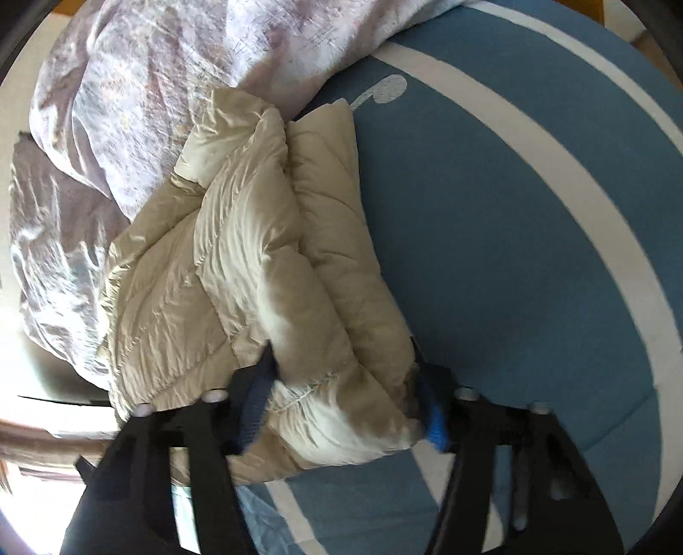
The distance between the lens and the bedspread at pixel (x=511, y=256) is 85 mm.
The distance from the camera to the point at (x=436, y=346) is 98 mm.
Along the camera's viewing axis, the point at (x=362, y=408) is 87 mm out.
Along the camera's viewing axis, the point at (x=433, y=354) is 98 mm out.
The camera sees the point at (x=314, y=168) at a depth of 117 mm.
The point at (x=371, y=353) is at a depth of 101 mm.
